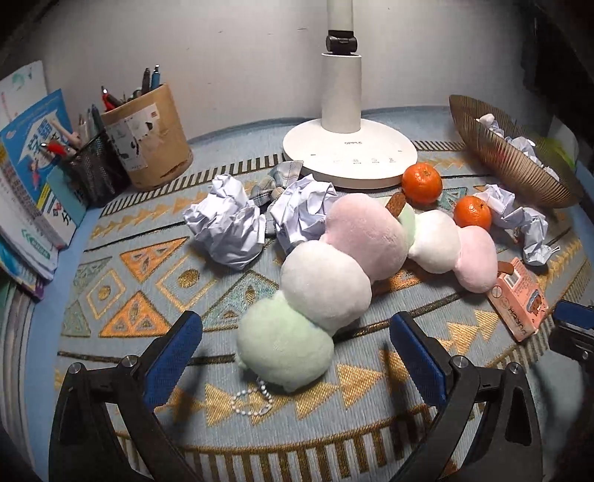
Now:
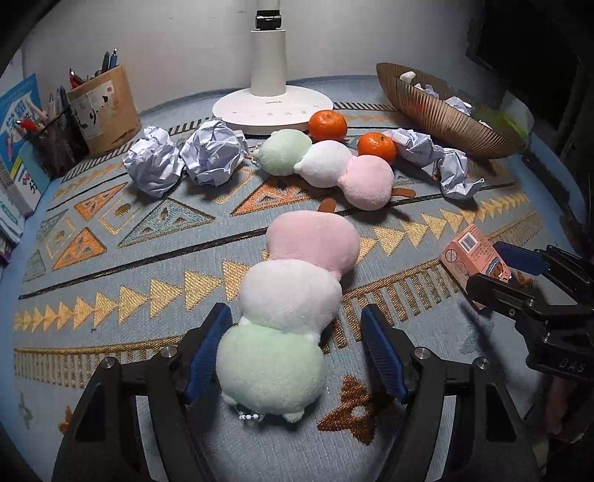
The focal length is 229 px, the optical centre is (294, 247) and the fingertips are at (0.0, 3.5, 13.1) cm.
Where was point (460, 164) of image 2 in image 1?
[542, 231]
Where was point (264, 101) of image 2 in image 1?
[342, 140]
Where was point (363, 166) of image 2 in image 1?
[475, 247]
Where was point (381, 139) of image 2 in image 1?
[480, 206]
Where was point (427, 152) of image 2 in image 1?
[518, 221]
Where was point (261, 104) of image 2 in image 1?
[341, 145]
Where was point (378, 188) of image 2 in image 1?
[490, 275]
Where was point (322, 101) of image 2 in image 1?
[404, 144]
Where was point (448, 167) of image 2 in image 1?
[533, 234]
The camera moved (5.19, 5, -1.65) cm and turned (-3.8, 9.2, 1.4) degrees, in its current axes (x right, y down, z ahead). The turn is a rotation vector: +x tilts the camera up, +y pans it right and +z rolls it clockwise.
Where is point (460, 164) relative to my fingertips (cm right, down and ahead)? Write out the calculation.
Same point in image 1: (542, 231)
Lens distortion: too large to triangulate
Depth: about 16.8 cm
Right of the camera: about 16.2 cm
Down from the camera: about -8.1 cm
From the fingertips = (right, down, depth) - fingertips = (16.2, -8.1, 16.8) - (0.0, 3.5, 13.1) = (16.2, -11.6, 3.7) cm
Between the fingers? no
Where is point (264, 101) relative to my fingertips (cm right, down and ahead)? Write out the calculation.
Same point in image 1: (342, 140)
Lens distortion: too large to triangulate
Depth: about 25.0 cm
Right of the camera: about -4.0 cm
Down from the camera: about -19.0 cm
From the fingertips = (right, down, depth) - fingertips = (-4.0, -19.0, 25.0) - (0.0, 3.5, 13.1) = (-4.0, -22.5, 11.9) cm
Between the fingers? no
